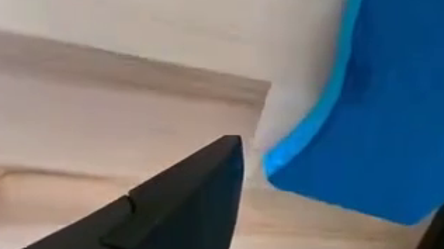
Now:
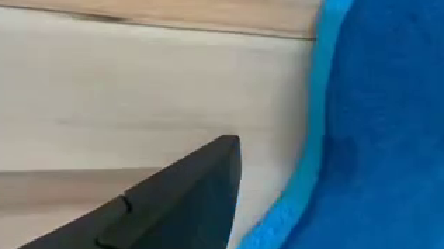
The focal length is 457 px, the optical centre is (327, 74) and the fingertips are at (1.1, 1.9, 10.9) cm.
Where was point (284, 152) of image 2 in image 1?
[314, 78]
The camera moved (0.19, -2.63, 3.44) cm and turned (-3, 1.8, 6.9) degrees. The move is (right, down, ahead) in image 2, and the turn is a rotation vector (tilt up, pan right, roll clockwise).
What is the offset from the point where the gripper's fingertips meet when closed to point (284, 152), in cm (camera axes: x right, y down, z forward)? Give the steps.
Same point in image 1: (314, 78)
Lens distortion: small
Without the rotation = (314, 78) rotated by (3, -1.8, -6.9) degrees = (299, 57)
Parallax in y = 57 - 152 = -95 px
Pixels from centre = 57 - 74 = -17 px
Depth = (focal length * move down - pixels from centre * move ahead) / parallax = (457 * (-2.63) - (-17) * 3.44) / (-95) = (-1201.91 - (-58.48)) / (-95) = -1143.43 / (-95) = 12.0 cm
Right of the camera = (x - centre x) * depth / focal length = (284 - 327) * 12.0 / 457 = -1.1 cm
Down from the camera = (y - centre y) * depth / focal length = (152 - 74) * 12.0 / 457 = 2.0 cm
From the fingertips = (right, down, depth) - fingertips = (-1.1, 2.0, 12.0) - (1.1, 1.9, 10.9) = (-2.2, 0.1, 1.1) cm
Between the fingers? maybe
